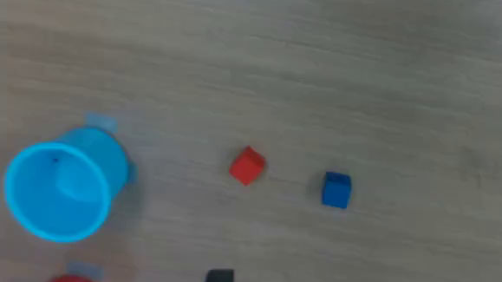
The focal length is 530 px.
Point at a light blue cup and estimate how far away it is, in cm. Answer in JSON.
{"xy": [62, 182], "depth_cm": 56.6}
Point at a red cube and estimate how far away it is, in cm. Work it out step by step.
Position in the image: (247, 166)
Edges: (237, 179), (258, 154)
Size in the image = √((258 − 237)² + (179 − 154)²) = 33 px
True size ≈ 3.3 cm
Distance from the camera = focal length × true size ÷ size in the image = 530 × 3.3 ÷ 33 = 53.0 cm
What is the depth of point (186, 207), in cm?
56.9
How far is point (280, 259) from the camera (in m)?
0.576
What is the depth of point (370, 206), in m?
0.552
